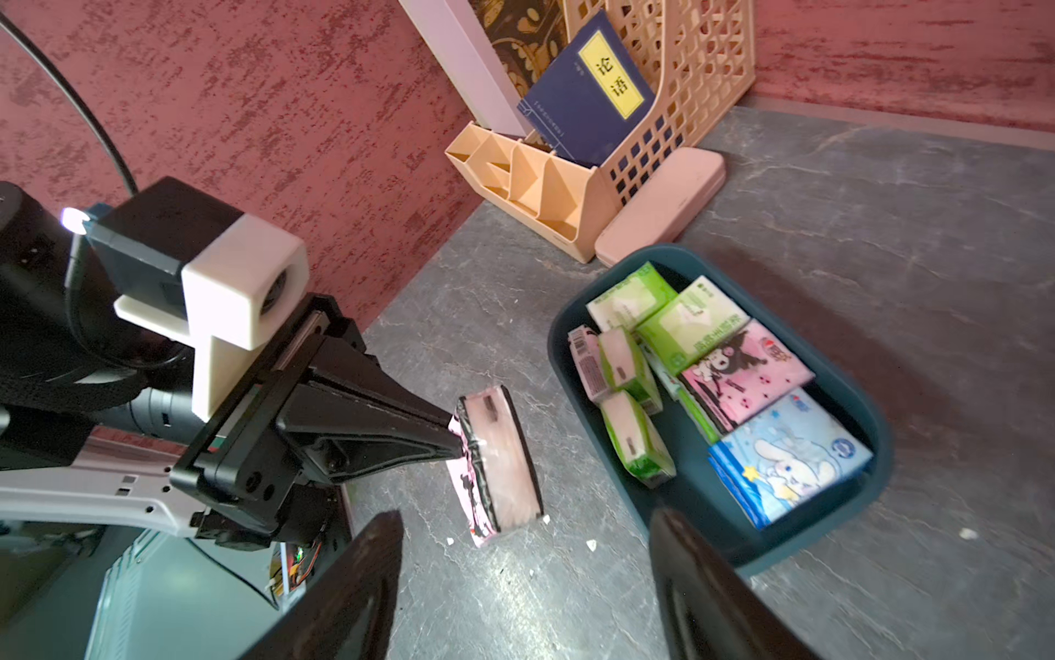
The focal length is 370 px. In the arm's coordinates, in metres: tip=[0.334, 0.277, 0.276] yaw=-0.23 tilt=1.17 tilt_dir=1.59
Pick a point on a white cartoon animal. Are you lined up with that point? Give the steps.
White cartoon animal: at (793, 479)
Where the gripper would land if lowered straight down: (692, 592)
Gap right in the picture ~ 0.082 m
Gap up in the picture ~ 0.050 m
Picture right, in the arm's axes = (cos(yaw), sin(yaw)) = (cos(-0.23), sin(-0.23)) = (0.974, -0.228)
Picture up, in the arm's axes = (-sin(yaw), cos(yaw)) = (0.228, 0.974)
Move = gap right * picture right + gap up * picture up = 0.082 * (0.974, -0.228) + 0.050 * (0.228, 0.974) = (0.091, 0.030) m
Goal = tip + move = (0.334, 0.277) + (0.091, 0.030) = (0.425, 0.307) m
Length of the move = sqrt(0.091**2 + 0.030**2) = 0.096 m
Lined up (within 0.02 m)? 0.096 >= 0.02, so no
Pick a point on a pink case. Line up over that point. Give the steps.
Pink case: at (657, 214)
Where the gripper would land if lowered straight down: (692, 592)
Gap right in the picture ~ 0.052 m (as if seen from straight overhead; perspective puts the point's pixel left of the landing spot)
Gap up in the picture ~ 0.330 m
Picture right, in the arm's axes = (cos(yaw), sin(yaw)) = (cos(-0.23), sin(-0.23)) = (0.974, -0.228)
Picture up, in the arm's axes = (-sin(yaw), cos(yaw)) = (0.228, 0.974)
Move = gap right * picture right + gap up * picture up = 0.052 * (0.974, -0.228) + 0.330 * (0.228, 0.974) = (0.126, 0.310) m
Goal = tip + move = (0.334, 0.277) + (0.126, 0.310) = (0.460, 0.587) m
Length of the move = sqrt(0.126**2 + 0.310**2) = 0.335 m
Lined up before the move (within 0.02 m)? 0.335 >= 0.02, so no
